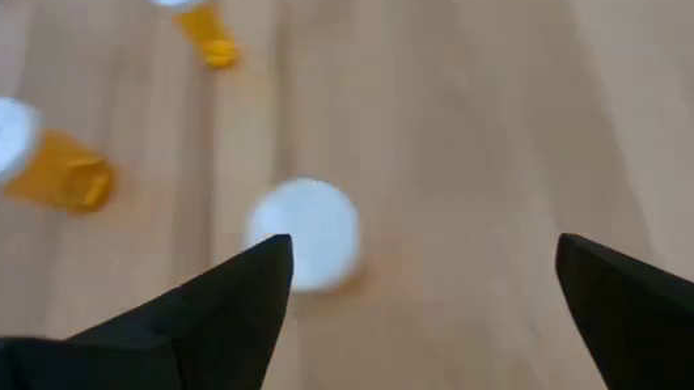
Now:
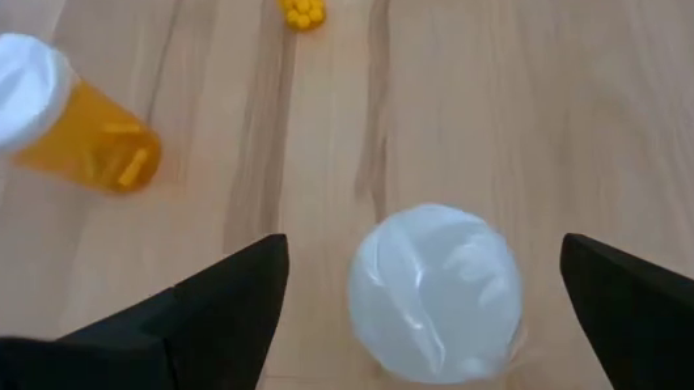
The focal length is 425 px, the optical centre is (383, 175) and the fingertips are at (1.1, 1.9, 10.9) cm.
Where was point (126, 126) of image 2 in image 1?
[87, 158]
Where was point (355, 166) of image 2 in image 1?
[270, 171]
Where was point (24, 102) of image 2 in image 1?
[5, 149]
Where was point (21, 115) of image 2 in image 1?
[4, 159]
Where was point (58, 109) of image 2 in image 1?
[33, 150]
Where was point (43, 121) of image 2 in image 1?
[22, 160]
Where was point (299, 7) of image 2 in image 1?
[216, 50]
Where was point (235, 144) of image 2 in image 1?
[175, 164]
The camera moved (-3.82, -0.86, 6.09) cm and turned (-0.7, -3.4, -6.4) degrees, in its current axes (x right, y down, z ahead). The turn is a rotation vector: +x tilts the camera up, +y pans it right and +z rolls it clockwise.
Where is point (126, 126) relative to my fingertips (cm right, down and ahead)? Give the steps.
Match in image 1: (87, 158)
Lens distortion: small
With the camera's turn undone = (87, 158) rotated by (0.7, 3.4, 6.4) degrees = (127, 123)
Disparity in y = 123 - 126 = -3 px, too small to triangulate
Depth by eye: about 18.1 cm
Right of the camera: about -11.1 cm
Down from the camera: about -2.1 cm
From the fingertips = (right, down, depth) - fingertips = (-11.1, -2.1, 18.1) - (1.1, 1.9, 10.9) = (-12.2, -4.0, 7.2) cm
Between the fingers? no
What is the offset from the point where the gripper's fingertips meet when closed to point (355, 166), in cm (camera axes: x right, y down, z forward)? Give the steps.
Match in image 1: (270, 171)
Lens distortion: small
With the camera's turn undone = (270, 171) rotated by (0.7, 3.4, 6.4) degrees = (298, 155)
Disparity in x = 298 - 355 = -57 px
Pixels from centre = 298 - 383 = -85 px
Depth = (focal length * move right - pixels from centre * move ahead) / disparity = (425 * (-3.82) - (-85) * 6.09) / (-57) = (-1623.5 - (-517.65)) / (-57) = -1105.85 / (-57) = 19.4 cm
Right of the camera = (x - centre x) * depth / focal length = (355 - 383) * 19.4 / 425 = -1.3 cm
Down from the camera = (y - centre y) * depth / focal length = (166 - 175) * 19.4 / 425 = -0.4 cm
From the fingertips = (right, down, depth) - fingertips = (-1.3, -0.4, 19.4) - (1.1, 1.9, 10.9) = (-2.4, -2.3, 8.5) cm
Between the fingers? no
